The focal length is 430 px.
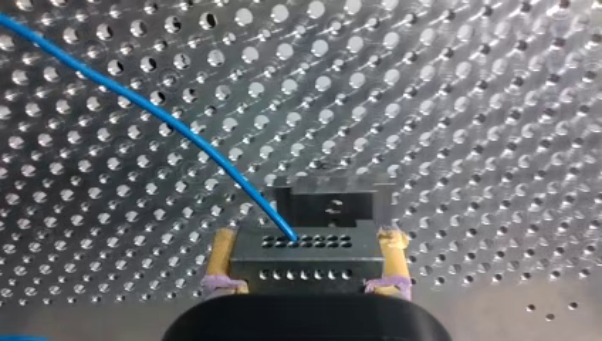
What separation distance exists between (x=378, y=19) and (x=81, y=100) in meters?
0.182

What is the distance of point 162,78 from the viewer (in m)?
0.253

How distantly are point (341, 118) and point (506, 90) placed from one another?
96 mm

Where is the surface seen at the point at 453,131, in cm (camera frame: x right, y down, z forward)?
(9.2, -3.1, 26.1)

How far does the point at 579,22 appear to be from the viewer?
23.1 cm

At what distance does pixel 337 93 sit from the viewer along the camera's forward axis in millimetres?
253

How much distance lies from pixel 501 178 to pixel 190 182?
0.660 feet

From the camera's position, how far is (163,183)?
28.4 centimetres

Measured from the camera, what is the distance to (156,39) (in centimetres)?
24.3

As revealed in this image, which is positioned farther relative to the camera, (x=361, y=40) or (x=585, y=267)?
(x=585, y=267)

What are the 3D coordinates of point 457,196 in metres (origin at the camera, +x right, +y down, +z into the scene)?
(0.102, 0.009, 0.283)

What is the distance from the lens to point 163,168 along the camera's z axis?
28.0 cm

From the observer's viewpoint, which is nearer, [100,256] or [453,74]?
[453,74]

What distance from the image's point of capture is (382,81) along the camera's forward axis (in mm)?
249

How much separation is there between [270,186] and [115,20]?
13.2 cm

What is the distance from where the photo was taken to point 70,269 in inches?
12.68

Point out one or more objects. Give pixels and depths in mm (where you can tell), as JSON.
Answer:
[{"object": "dark holder", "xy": [330, 203], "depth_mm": 160}, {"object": "blue cable", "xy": [162, 117]}, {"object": "grey connector", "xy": [305, 255]}]

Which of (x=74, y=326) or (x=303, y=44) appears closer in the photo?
(x=303, y=44)
